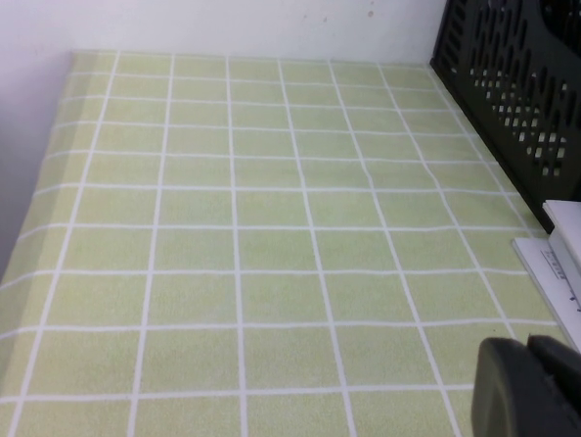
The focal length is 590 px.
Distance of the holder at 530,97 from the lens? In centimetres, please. 43.1
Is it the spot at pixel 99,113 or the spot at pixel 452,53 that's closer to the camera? spot at pixel 99,113
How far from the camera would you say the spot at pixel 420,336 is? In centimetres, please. 31.6
